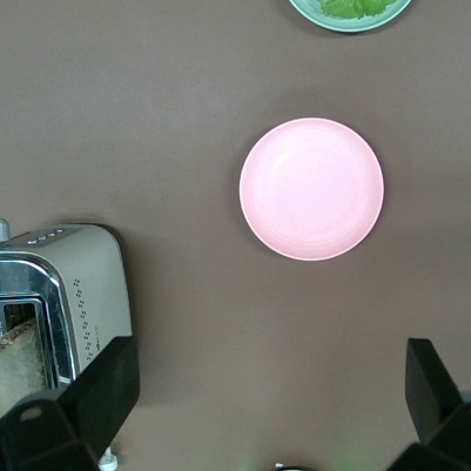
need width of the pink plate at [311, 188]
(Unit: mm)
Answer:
203 millimetres
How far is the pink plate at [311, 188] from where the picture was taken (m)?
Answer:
0.647 metres
